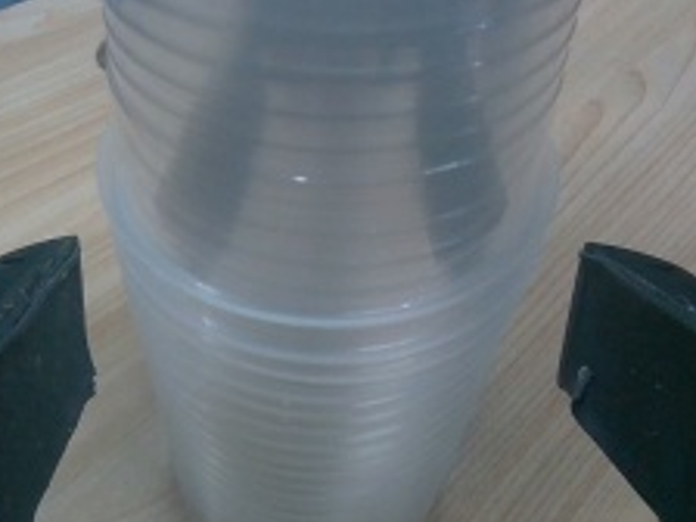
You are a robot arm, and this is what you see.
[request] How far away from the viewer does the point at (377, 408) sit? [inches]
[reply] Approx. 4.1 in.
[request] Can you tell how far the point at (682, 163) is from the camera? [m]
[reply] Approx. 0.273 m.
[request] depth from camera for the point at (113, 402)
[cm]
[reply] Approx. 18.4 cm.
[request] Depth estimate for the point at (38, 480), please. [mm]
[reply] Approx. 78 mm.
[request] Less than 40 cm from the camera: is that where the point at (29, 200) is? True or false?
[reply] True.
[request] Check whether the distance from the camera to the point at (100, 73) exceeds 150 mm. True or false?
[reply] True.
